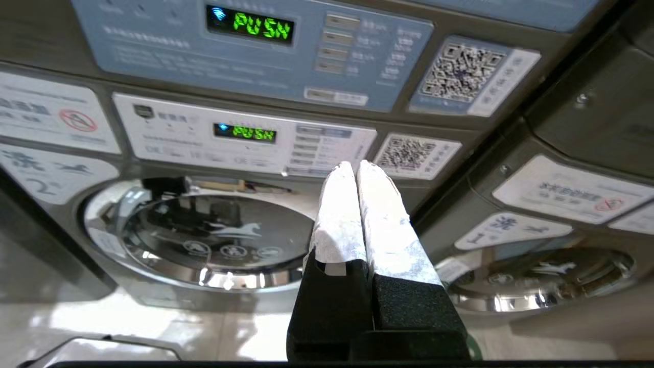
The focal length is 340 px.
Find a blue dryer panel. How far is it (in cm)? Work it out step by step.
Pixel: (255, 46)
Edges: (78, 20), (414, 65)
Size in the image = sqrt((414 - 78)**2 + (65 - 20)**2) = 339 px
Physical size ~ 27.8 cm
Distance from the camera = focal length * physical size / size in the image = 340 * 27.8 / 339 = 27.9 cm
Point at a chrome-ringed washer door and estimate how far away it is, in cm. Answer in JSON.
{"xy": [204, 240], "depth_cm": 66.4}
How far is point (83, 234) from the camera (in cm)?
62.2
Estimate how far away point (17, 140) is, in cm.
39.5
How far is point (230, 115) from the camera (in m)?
0.353
